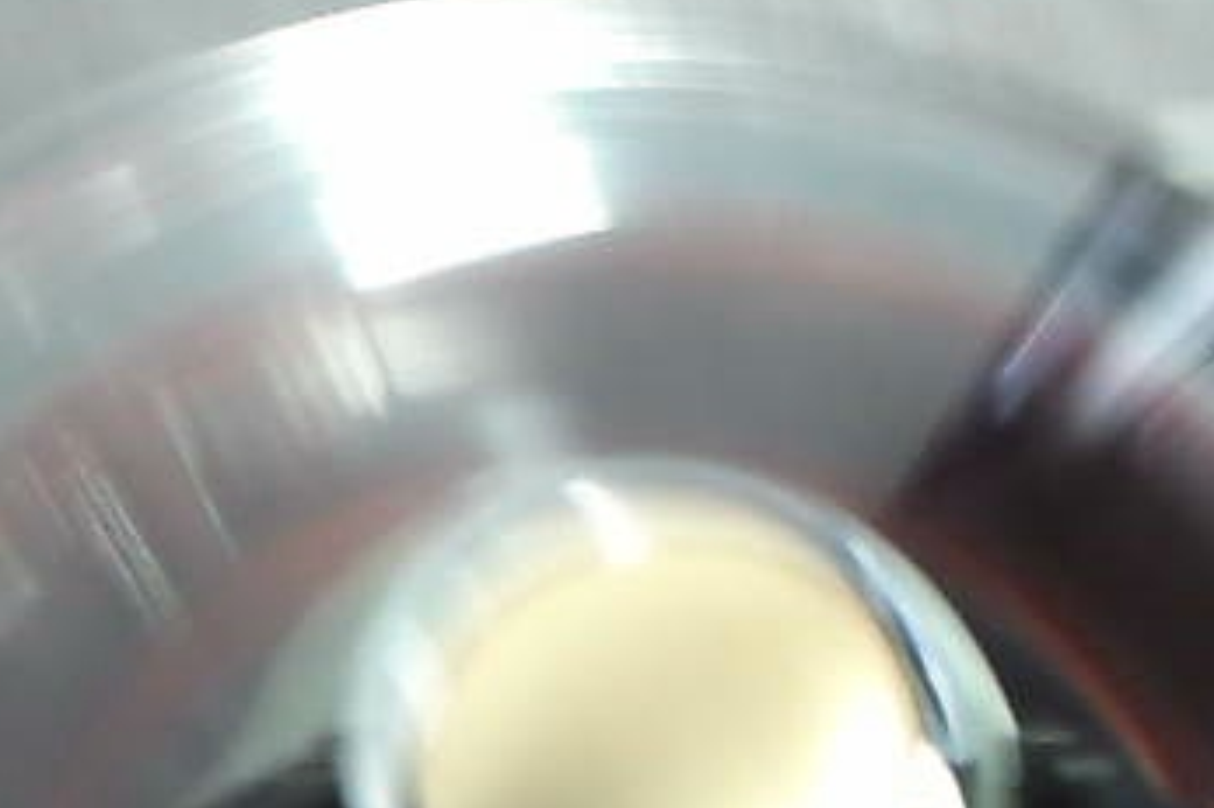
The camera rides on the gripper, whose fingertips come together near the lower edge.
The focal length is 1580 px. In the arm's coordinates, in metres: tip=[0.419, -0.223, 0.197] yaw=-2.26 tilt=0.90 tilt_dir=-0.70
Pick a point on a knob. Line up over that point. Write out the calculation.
Knob: pixel (669, 767)
Where the gripper would land: (692, 774)
Error right in the picture ≈ -0.002 m
Error up in the picture ≈ -0.003 m
Picture right, in the arm's axes = (cos(yaw), sin(yaw)) = (cos(-2.26), sin(-2.26)) = (-0.636, -0.772)
Picture up, in the arm's axes = (-sin(yaw), cos(yaw)) = (0.772, -0.636)
Move = error right * picture right + error up * picture up = -0.002 * (-0.636, -0.772) + (-0.003) * (0.772, -0.636) = (-0.001, 0.003) m
New position = tip + move = (0.419, -0.223) + (-0.001, 0.003) = (0.418, -0.220) m
Length of the move = sqrt((-0.001)^2 + 0.003^2) = 0.003 m
Already lined up (within 0.02 m)? 0.003 < 0.02, so yes
